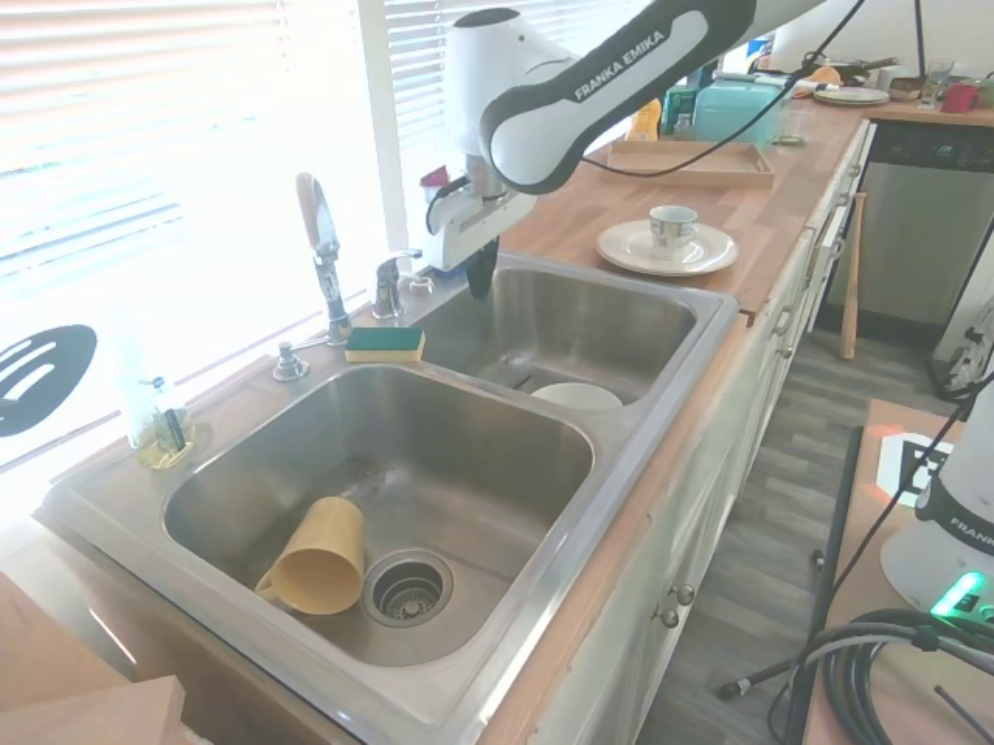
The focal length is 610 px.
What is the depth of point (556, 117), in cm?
53.2
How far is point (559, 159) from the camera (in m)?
0.553
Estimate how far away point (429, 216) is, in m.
0.674
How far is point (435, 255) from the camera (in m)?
0.708
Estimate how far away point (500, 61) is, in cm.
60.7
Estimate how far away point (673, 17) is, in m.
0.471
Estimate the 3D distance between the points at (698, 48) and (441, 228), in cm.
31.5
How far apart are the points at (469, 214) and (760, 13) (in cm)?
34.8
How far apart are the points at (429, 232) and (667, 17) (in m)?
0.327
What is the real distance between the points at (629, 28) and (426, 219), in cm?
29.6
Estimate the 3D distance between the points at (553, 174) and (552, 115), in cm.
5.2
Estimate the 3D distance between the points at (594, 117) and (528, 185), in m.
0.085
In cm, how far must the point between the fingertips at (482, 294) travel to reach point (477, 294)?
1.0
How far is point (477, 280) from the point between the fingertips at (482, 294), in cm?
3.5
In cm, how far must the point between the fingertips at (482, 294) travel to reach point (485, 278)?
3.7
